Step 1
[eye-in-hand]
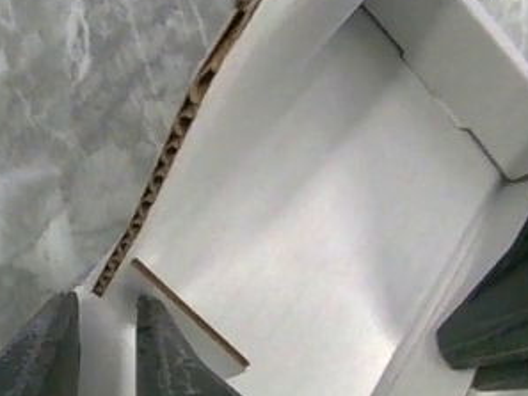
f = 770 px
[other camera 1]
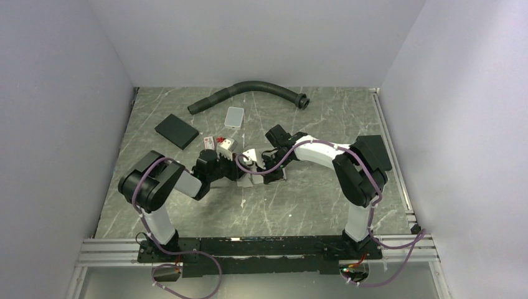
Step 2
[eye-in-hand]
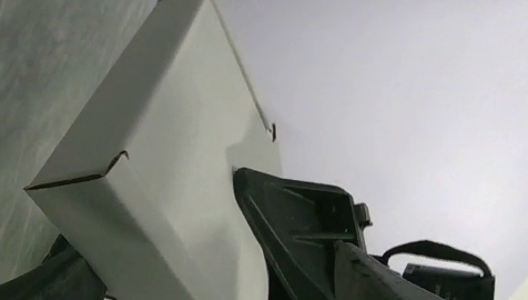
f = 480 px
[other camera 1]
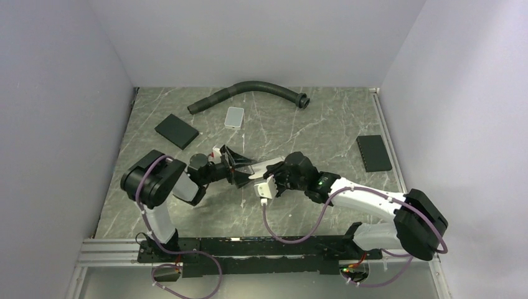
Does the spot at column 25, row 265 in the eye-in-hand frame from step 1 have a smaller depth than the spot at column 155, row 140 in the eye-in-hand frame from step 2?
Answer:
No
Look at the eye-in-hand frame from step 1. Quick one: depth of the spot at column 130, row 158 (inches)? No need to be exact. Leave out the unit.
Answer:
7
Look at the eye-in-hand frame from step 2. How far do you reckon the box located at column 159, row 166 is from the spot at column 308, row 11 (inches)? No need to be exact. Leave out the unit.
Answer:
25
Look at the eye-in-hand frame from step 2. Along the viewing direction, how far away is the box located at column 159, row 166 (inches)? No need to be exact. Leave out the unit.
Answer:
5
